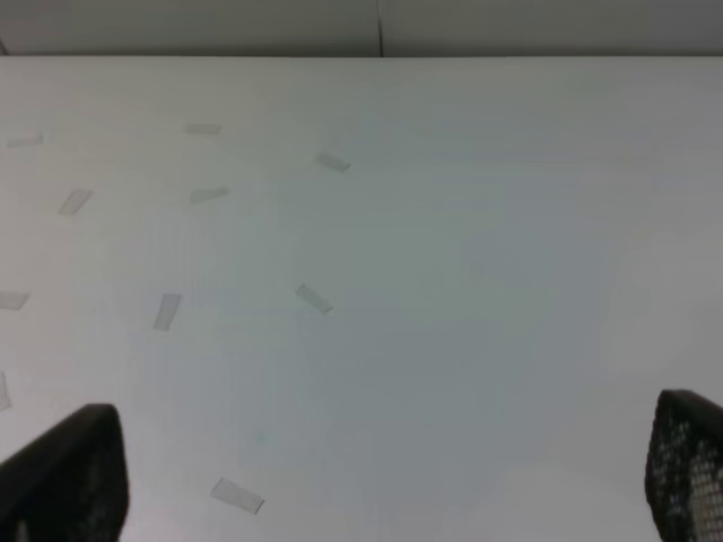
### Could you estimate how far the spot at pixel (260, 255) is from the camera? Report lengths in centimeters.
49.2

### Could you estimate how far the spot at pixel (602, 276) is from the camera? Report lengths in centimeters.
46.3

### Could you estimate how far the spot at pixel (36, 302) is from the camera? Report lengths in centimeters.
47.5

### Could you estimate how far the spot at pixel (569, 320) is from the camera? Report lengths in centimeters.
44.2

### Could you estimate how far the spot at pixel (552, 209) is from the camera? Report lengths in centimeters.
50.6

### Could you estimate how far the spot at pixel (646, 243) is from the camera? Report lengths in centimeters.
48.0

